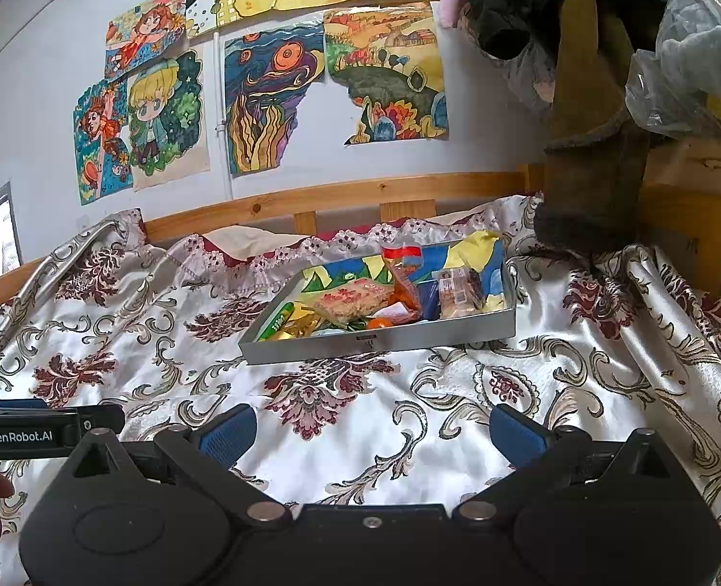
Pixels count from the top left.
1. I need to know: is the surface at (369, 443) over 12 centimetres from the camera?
yes
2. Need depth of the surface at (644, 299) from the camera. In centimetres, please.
The camera is 24 centimetres from the surface at (644, 299).
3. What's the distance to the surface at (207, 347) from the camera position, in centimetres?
Roughly 51 centimetres from the viewpoint.
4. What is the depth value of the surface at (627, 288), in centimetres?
I'd estimate 31 centimetres.
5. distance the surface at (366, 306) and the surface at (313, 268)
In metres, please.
approx 0.25 metres
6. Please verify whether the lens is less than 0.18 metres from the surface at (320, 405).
no
